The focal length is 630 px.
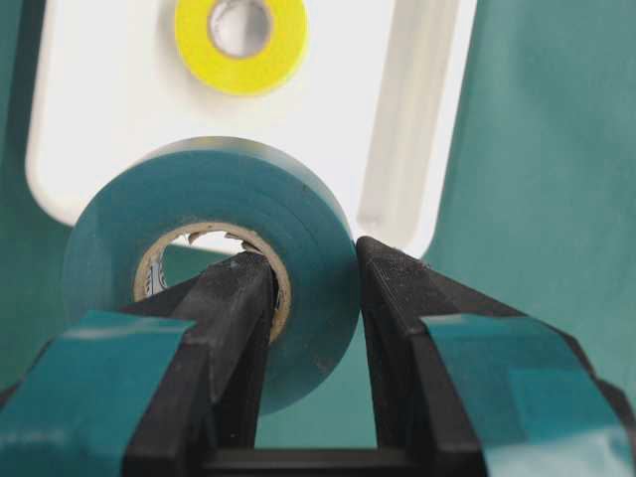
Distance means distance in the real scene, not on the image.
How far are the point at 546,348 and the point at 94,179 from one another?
341 mm

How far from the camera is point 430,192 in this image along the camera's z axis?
0.337 meters

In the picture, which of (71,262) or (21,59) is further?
(21,59)

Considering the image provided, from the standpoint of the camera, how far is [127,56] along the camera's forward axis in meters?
0.377

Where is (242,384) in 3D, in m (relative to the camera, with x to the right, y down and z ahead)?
(-0.013, 0.029, 0.121)

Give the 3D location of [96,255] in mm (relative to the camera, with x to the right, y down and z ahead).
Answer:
(-49, 5, 145)

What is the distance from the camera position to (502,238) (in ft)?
1.233

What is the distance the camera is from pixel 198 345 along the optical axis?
0.093 metres

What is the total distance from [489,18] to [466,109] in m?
0.054

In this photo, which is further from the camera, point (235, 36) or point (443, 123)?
point (235, 36)

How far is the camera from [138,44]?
0.376 metres

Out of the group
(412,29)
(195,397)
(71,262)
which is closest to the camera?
(195,397)

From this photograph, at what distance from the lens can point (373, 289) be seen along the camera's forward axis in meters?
0.135

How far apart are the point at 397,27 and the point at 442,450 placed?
0.335m

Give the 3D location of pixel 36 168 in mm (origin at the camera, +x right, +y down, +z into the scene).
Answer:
(-148, -35, 342)

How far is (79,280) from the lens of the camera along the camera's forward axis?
0.482 ft

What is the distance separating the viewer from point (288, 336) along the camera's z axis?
0.509 feet

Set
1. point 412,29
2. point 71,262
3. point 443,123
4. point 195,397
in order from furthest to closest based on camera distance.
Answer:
1. point 412,29
2. point 443,123
3. point 71,262
4. point 195,397

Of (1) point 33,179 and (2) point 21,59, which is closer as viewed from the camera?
(1) point 33,179

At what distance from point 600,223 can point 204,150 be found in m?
0.305

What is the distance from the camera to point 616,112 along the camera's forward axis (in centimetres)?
36.7

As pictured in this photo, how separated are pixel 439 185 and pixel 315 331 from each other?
20.1 centimetres

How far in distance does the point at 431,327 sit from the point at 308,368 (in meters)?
0.068
